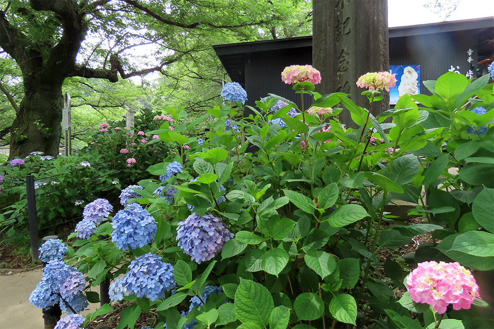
Which has the larger distance to the camera, the metal pole near (33, 217) or the blue hydrangea flower near (202, 237)? Return JSON.
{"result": "metal pole"}
How far into the scene is pixel (65, 202), counting from the camera? [feet] Return JSON.
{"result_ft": 10.1}
Please report the distance between the lens and pixel (202, 254). [feet] Return JSON.
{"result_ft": 3.5}
Estimate how far from the lens pixel (351, 79) is. [feet] Return JSON.
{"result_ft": 5.8}
From this vantage point, how far off is pixel (18, 240)? [feet] Return JSON.
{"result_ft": 9.8}
